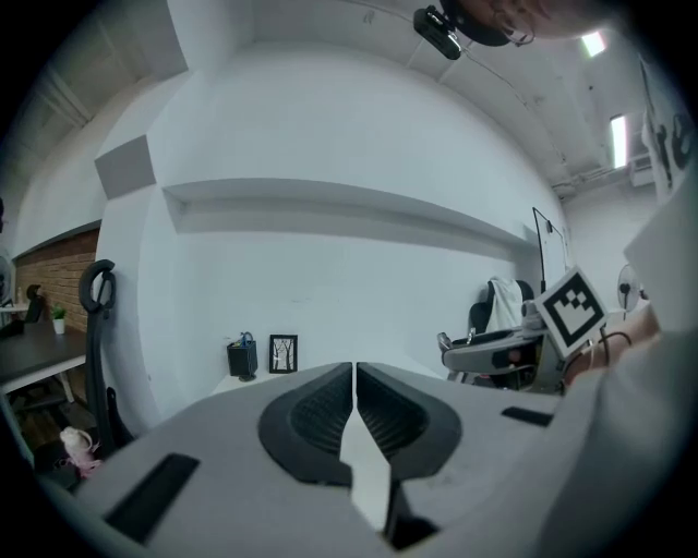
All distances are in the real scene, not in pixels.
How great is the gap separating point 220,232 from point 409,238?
900 mm

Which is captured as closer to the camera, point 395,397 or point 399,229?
point 395,397

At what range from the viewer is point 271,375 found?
55.0cm

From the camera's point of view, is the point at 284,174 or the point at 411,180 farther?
the point at 411,180

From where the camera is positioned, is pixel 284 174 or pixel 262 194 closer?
pixel 284 174

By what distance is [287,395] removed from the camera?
6.1 cm

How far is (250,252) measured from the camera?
62.5 cm

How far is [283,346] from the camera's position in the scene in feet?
1.996

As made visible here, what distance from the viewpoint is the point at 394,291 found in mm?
775

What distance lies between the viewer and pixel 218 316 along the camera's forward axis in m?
0.569

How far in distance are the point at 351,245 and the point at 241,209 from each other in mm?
525

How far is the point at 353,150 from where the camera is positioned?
57.4cm

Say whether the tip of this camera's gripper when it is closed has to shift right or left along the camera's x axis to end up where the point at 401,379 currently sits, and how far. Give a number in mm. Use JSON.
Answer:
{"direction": "right", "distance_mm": 19}

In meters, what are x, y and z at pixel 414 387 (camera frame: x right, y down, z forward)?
(0.031, 0.052, 0.067)

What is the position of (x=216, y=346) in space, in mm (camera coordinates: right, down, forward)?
(-565, 287, 554)

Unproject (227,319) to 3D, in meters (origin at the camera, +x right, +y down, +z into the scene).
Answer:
(-0.508, 0.172, 0.578)

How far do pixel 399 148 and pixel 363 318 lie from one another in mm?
804

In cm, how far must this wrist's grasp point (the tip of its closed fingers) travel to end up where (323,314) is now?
59.5

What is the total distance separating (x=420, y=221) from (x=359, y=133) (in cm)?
54.4

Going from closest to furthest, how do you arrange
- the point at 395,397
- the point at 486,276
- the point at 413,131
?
1. the point at 395,397
2. the point at 413,131
3. the point at 486,276

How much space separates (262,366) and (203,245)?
22.88 inches

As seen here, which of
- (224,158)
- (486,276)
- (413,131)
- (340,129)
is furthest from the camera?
(486,276)

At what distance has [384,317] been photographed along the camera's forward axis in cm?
75.3

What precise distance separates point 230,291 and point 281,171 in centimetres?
51.3

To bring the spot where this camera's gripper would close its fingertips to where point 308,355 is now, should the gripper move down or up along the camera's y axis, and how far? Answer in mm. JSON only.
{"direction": "down", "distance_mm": 278}

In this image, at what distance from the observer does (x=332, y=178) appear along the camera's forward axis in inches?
21.86

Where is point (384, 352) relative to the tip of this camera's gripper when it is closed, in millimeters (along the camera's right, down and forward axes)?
(156, 303, 630)
